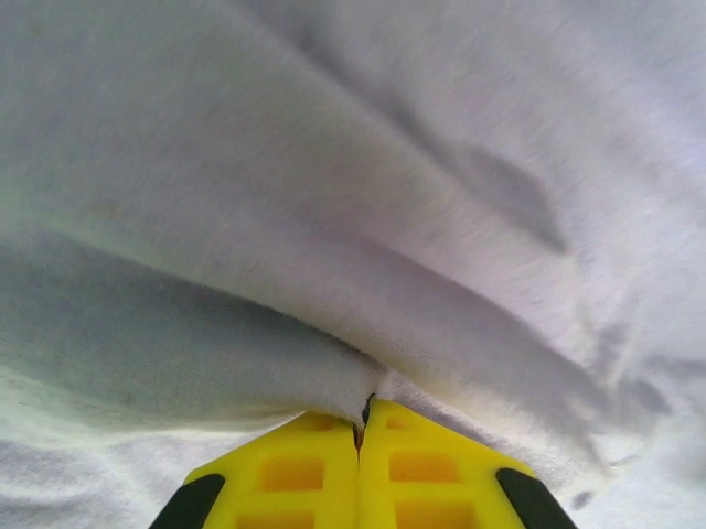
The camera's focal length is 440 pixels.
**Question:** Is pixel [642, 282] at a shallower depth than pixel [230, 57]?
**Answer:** Nope.

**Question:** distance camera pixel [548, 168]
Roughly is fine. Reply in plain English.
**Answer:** From the viewpoint of this photo, pixel [548, 168] is 112 millimeters away.

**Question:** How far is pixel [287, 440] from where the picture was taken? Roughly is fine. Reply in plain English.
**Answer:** The picture puts pixel [287, 440] at a depth of 74 millimeters.

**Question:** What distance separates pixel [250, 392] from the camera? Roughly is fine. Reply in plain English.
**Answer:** The distance from the camera to pixel [250, 392] is 96 millimeters.

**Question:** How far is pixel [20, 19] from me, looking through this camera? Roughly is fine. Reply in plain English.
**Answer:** The estimated depth of pixel [20, 19] from the camera is 72 millimeters.

